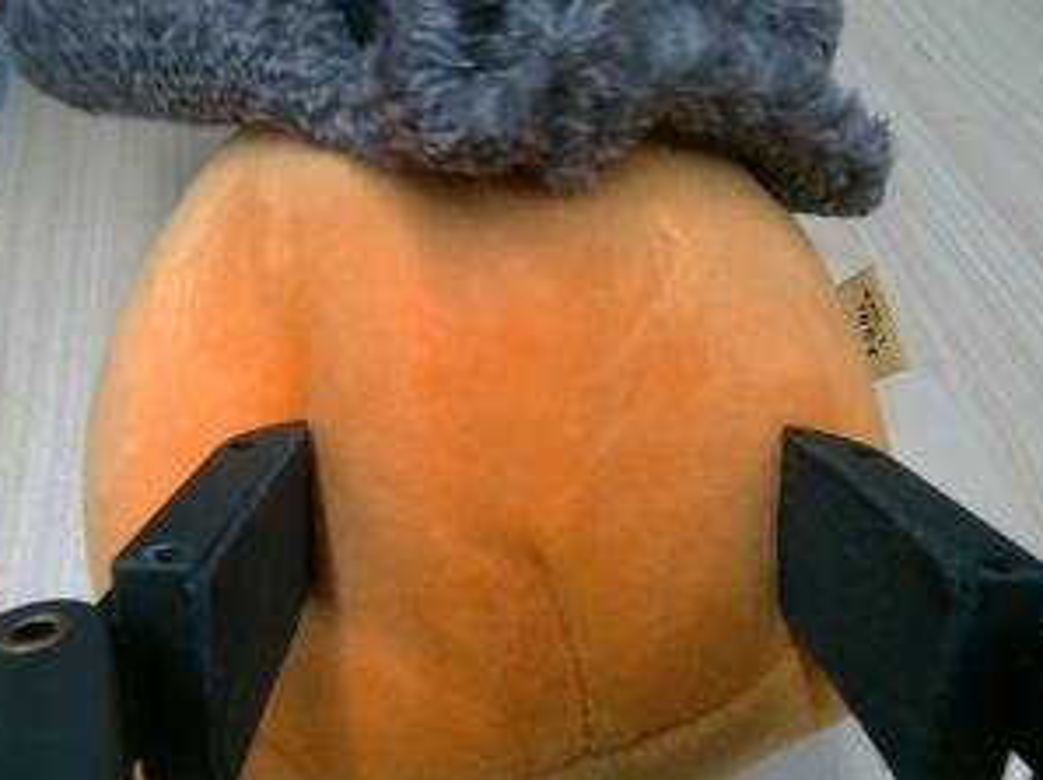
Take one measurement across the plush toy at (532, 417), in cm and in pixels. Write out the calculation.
Real size ≈ 10.2 cm
Edges: (92, 417), (880, 417)
Apparent size = 880 - 92 = 788 px
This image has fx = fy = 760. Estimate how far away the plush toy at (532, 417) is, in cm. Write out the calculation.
Distance from the camera = focal length * real size / apparent size = 760 * 10.2 / 788 = 9.8 cm
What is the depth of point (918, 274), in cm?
23.2
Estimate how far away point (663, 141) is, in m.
0.098
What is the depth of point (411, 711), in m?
0.087
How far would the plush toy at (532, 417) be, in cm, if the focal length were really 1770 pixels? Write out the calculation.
Distance from the camera = focal length * real size / apparent size = 1770 * 10.2 / 788 = 22.9 cm
